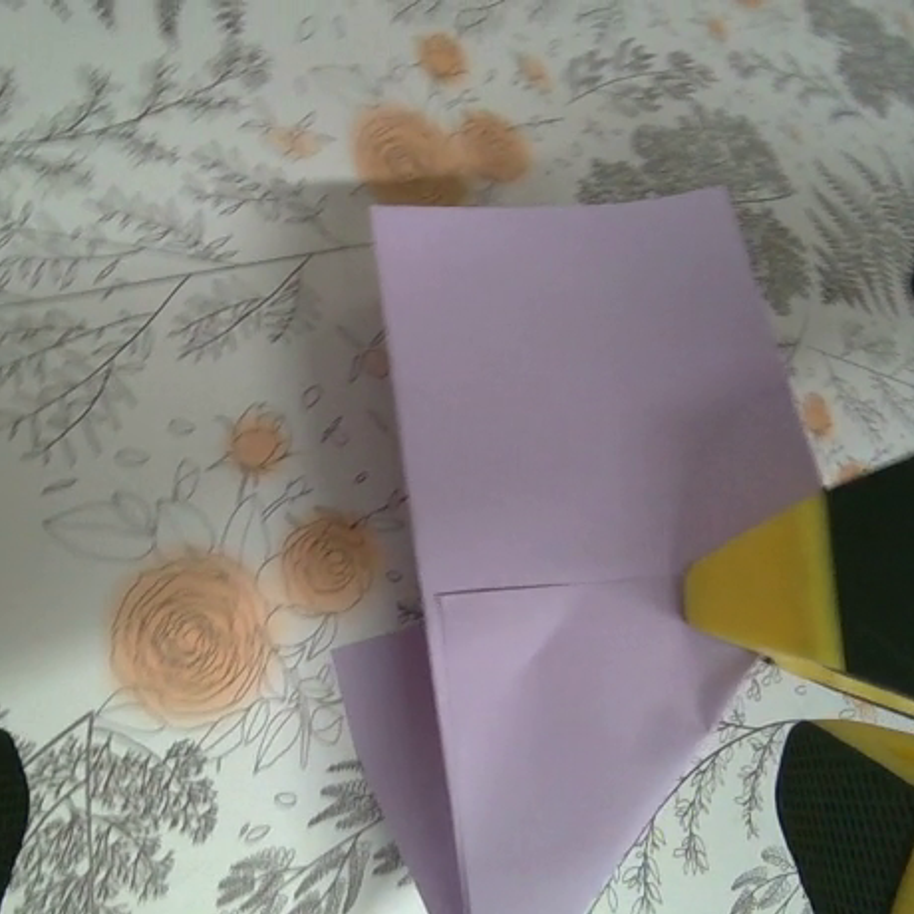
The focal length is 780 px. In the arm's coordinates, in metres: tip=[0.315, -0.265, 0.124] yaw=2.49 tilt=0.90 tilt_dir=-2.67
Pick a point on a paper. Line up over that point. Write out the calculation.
Paper: pixel (601, 428)
Spot straight below the gripper: (182, 755)
Offset right in the image ≈ 0.084 m
Offset up in the image ≈ 0.076 m
Image right, in the arm's axes = (cos(yaw), sin(yaw)) = (cos(2.49), sin(2.49)) = (-0.795, 0.606)
Image up, in the arm's axes = (-sin(yaw), cos(yaw)) = (-0.606, -0.795)
Move = offset right × image right + offset up × image up = 0.084 × (-0.795, 0.606) + 0.076 × (-0.606, -0.795) = (-0.113, -0.010) m
New position = tip + move = (0.315, -0.265) + (-0.113, -0.010) = (0.202, -0.275) m
Distance to move = √((-0.113)² + (-0.010)²) = 0.113 m
Lined up before the move (within 0.02 m)? 0.113 ≥ 0.02, so no
